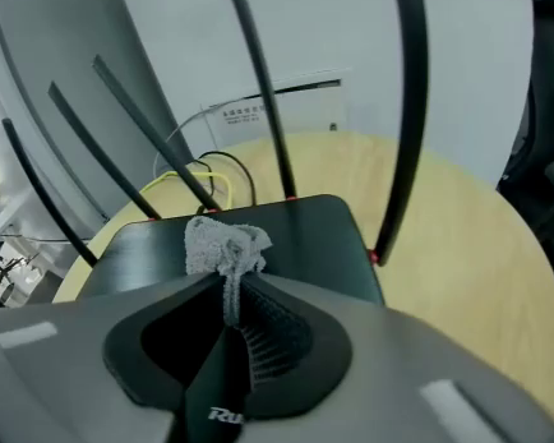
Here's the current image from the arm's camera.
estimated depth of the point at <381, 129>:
36 cm
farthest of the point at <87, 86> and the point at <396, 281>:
the point at <87, 86>
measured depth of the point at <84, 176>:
26 cm
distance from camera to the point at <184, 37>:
25 cm
